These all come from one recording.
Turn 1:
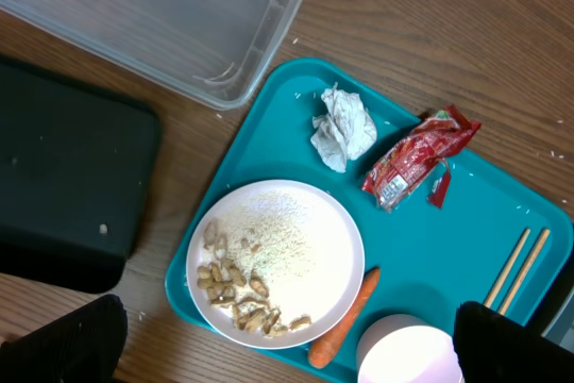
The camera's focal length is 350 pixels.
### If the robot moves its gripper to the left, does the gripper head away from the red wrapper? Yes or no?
Yes

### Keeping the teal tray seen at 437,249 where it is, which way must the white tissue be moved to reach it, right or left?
Right

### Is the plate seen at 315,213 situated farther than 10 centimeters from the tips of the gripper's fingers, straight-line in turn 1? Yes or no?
Yes

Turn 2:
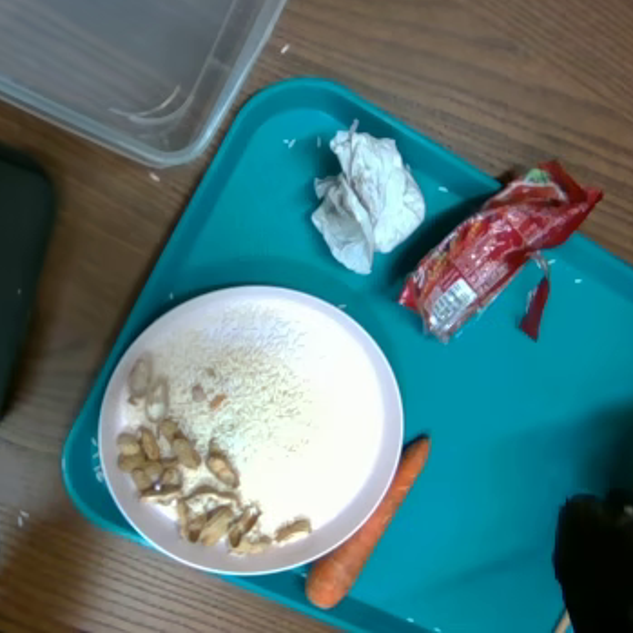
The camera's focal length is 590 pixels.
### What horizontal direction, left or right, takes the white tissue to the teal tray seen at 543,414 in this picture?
Right

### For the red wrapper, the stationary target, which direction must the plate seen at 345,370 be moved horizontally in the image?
Right

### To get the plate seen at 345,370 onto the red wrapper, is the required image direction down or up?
Up

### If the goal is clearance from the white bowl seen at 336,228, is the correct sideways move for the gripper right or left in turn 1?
Left

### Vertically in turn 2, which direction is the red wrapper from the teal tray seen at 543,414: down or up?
Up

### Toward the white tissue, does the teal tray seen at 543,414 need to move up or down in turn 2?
Up

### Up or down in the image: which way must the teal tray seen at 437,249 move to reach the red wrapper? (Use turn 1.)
Up

